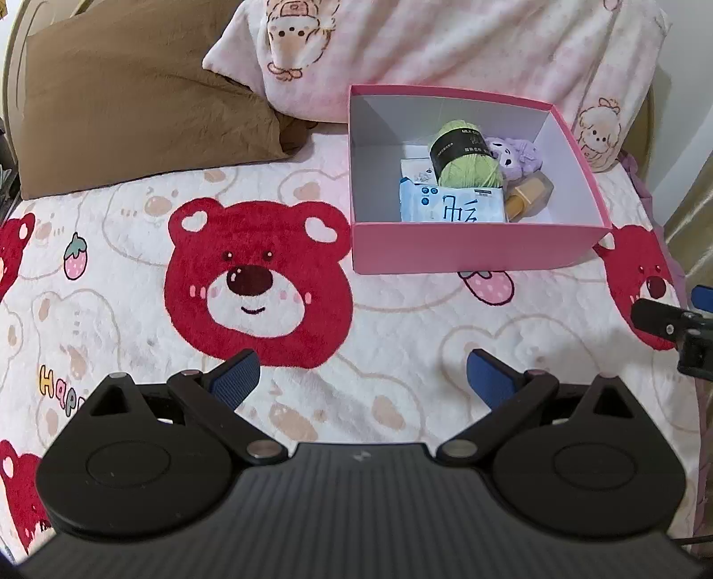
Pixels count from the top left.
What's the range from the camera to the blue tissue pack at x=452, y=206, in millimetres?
About 337 mm.
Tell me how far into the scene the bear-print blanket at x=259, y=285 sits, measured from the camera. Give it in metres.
About 0.357 m.
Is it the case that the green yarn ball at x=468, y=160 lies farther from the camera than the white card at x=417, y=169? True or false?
False
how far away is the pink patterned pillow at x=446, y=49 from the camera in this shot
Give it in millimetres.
About 350 mm from the camera.
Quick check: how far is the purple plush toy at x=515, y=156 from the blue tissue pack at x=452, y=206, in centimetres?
Best guess: 15.3 cm.
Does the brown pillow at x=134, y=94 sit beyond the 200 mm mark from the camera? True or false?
True
